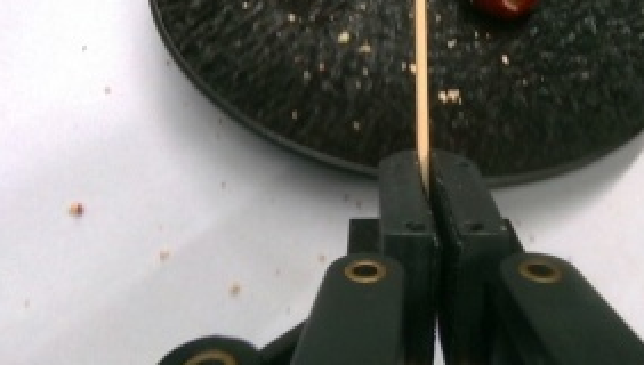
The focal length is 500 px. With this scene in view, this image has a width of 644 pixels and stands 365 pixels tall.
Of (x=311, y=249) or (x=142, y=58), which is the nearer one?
(x=311, y=249)

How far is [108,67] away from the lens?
0.191 metres

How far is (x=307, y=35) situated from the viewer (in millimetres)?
185

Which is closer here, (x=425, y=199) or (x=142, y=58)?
(x=425, y=199)

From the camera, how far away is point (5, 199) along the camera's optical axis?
0.537 feet

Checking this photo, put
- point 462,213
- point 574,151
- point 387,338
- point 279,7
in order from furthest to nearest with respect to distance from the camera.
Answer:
point 279,7 → point 574,151 → point 462,213 → point 387,338

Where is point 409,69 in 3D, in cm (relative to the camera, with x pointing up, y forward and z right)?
(4.1, 17.8, 3.2)

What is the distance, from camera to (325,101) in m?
0.164

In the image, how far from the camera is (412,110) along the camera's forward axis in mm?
166

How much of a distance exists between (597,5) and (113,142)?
0.194 m

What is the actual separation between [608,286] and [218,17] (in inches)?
6.31

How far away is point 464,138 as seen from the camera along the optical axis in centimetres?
15.6

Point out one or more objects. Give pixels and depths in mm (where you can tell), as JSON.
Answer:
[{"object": "plate", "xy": [266, 62], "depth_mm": 172}, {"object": "thin wooden skewer", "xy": [419, 37]}]

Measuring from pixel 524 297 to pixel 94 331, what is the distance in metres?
0.122

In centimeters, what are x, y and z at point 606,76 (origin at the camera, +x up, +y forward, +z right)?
(3.9, 17.0, 10.4)

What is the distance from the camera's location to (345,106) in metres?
0.164

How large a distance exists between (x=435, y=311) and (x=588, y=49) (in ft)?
0.490

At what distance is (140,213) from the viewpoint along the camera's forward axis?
0.161 m
